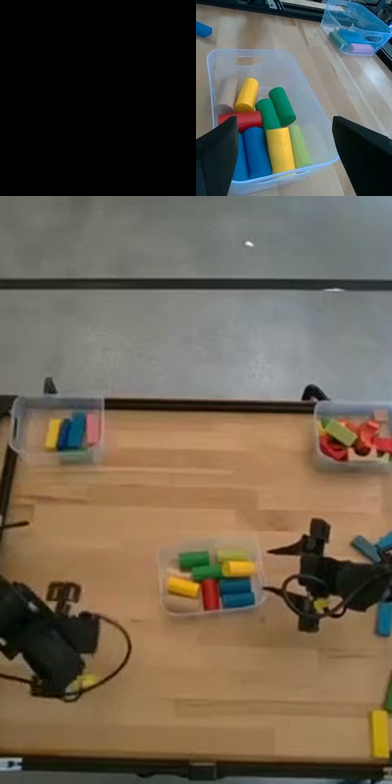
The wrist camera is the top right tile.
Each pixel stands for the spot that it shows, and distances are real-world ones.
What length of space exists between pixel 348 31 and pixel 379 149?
50.7 centimetres

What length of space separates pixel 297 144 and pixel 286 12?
0.490 metres

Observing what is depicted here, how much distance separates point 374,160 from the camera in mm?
73

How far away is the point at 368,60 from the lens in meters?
0.548

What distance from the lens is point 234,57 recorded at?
0.276 meters

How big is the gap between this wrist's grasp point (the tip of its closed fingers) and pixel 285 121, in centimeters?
17.0

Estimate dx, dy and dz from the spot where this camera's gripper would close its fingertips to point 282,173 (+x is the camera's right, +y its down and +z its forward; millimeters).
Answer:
(-8, 61, 75)

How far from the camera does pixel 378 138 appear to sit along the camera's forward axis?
0.079 metres

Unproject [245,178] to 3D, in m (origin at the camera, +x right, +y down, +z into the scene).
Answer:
(-0.056, 0.094, 0.200)

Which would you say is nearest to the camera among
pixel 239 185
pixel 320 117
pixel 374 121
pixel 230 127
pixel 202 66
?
pixel 230 127

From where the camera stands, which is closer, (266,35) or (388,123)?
(388,123)

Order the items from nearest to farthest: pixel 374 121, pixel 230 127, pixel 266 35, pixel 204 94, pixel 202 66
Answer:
pixel 230 127 → pixel 204 94 → pixel 202 66 → pixel 374 121 → pixel 266 35

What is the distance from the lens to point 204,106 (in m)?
0.274

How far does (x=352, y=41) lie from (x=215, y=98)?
1.332ft

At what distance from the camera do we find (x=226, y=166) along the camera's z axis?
7.9 centimetres

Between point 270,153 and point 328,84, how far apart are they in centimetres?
24.2

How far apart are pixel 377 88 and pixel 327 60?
5.49 inches

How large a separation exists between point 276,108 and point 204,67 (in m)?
0.174

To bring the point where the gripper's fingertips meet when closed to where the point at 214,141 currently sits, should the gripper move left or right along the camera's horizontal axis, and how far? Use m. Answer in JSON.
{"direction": "left", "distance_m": 0.029}

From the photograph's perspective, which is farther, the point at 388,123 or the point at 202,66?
the point at 388,123

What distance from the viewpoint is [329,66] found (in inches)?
18.26

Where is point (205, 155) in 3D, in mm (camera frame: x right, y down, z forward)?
(-32, 21, 60)

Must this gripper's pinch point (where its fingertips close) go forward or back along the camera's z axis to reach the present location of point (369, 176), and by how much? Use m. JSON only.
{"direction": "back", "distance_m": 0.033}

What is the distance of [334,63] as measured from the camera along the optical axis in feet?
1.572

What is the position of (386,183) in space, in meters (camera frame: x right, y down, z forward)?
(0.033, 0.031, 0.068)

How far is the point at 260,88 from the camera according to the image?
0.335m

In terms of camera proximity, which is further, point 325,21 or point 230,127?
point 325,21
